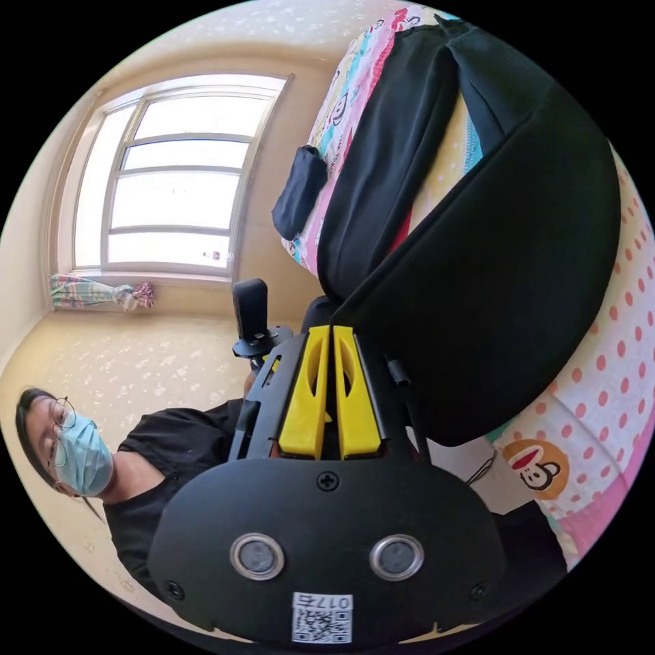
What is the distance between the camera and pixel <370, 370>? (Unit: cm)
The camera is 8.7 cm from pixel <370, 370>.
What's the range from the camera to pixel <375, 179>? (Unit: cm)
Depth: 23.7 cm.
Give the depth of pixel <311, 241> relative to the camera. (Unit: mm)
It's roughly 507 mm from the lens.
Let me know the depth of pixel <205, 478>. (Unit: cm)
Pixel <205, 478> sits about 4.1 cm away.
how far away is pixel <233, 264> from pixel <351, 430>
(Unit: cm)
My estimate is 159.5 cm.
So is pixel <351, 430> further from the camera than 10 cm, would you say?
nope
